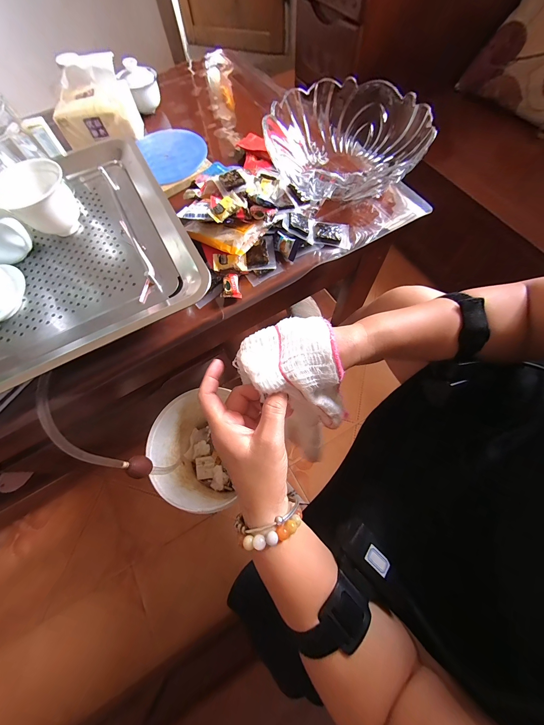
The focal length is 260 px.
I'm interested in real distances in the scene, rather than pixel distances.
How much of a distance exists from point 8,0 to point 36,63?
21.7cm

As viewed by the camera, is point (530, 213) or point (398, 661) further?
point (530, 213)

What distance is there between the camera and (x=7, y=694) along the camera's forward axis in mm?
630

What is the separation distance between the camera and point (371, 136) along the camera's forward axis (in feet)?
1.534

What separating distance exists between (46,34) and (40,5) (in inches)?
4.00

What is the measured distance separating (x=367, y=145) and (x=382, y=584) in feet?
2.157

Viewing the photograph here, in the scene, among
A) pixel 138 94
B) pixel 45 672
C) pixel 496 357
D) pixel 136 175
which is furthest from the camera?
pixel 45 672

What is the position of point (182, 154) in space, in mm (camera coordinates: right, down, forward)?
(-172, -403, 504)

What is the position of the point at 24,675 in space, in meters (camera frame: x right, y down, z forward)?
(-0.612, 0.775, 0.646)

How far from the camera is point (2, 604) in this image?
0.719 meters

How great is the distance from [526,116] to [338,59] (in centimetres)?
72.5

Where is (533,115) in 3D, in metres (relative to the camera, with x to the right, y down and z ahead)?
(0.949, -0.895, 0.944)

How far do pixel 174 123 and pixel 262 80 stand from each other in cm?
24.9

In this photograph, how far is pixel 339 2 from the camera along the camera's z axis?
730mm

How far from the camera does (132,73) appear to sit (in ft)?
1.781

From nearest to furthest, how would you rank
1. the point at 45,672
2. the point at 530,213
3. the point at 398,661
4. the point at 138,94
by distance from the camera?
the point at 398,661 → the point at 138,94 → the point at 45,672 → the point at 530,213

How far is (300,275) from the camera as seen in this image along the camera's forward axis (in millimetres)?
411

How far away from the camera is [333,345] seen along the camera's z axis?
0.240 meters

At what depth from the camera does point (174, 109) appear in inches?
25.45

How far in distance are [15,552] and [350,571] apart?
3.400ft

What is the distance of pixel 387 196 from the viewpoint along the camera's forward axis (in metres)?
0.460

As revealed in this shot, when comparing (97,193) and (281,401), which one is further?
(97,193)

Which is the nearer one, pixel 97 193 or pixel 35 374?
pixel 35 374
